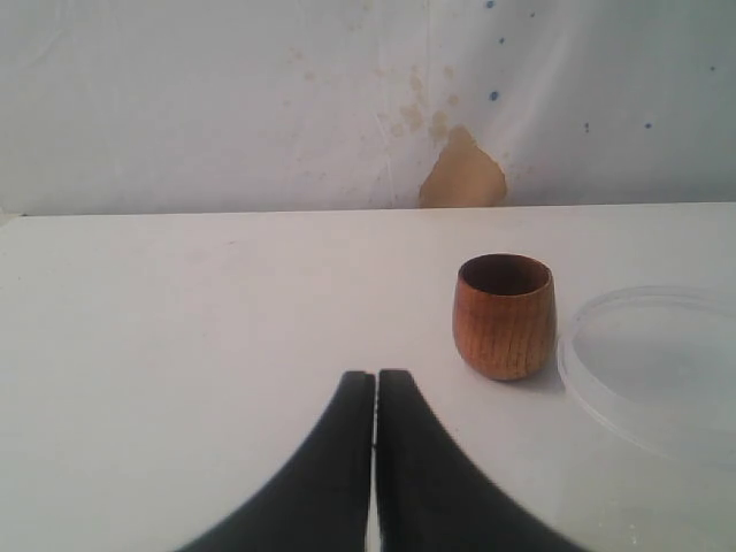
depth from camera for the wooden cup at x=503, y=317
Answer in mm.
The distance from the camera to the wooden cup at x=503, y=317 is 381 mm.
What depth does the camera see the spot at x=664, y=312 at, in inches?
In this image, the depth of the spot at x=664, y=312 is roughly 18.5 in.
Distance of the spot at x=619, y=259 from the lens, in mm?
In camera coordinates, the spot at x=619, y=259 has a depth of 552 mm.
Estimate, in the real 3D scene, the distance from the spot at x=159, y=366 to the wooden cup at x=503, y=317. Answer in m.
A straight line from the spot at x=159, y=366 to the wooden cup at x=503, y=317 would be 0.273 m long.
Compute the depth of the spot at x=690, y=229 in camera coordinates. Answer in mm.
The estimated depth of the spot at x=690, y=229 from the camera is 590 mm.
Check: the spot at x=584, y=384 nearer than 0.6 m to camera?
Yes
